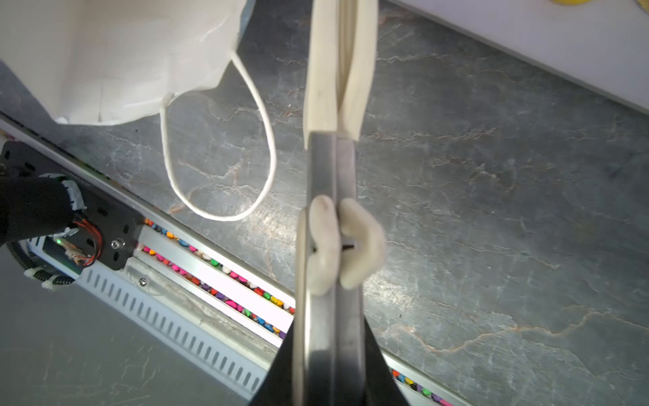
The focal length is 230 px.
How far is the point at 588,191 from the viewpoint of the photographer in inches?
8.04

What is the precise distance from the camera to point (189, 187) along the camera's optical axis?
0.26 m

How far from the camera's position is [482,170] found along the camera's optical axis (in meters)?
0.21

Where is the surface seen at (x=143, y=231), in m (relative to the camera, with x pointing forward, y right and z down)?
(0.274, -0.223, 0.041)

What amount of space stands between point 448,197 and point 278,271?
0.624ft

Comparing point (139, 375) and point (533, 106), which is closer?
point (533, 106)

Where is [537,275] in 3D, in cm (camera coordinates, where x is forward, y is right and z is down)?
(21.5, 19.9, 7.2)

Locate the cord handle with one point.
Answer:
[218, 217]

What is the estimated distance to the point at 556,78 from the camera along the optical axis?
0.20 meters

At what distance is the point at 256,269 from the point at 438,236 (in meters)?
0.20

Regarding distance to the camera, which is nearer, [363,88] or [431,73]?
[363,88]

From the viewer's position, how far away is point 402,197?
227mm

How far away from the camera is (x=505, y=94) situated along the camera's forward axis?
208 mm

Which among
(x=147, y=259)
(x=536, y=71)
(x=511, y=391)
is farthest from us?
(x=147, y=259)

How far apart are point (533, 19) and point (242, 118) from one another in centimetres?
28.3

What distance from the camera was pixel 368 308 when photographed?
0.786 feet

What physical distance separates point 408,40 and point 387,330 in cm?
27.2

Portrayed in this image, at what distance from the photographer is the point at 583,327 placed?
8.39 inches
